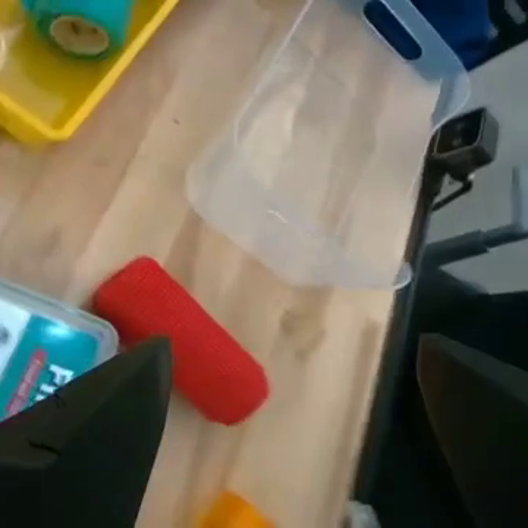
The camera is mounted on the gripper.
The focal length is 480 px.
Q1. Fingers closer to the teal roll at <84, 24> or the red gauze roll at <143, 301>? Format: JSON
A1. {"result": "red gauze roll"}

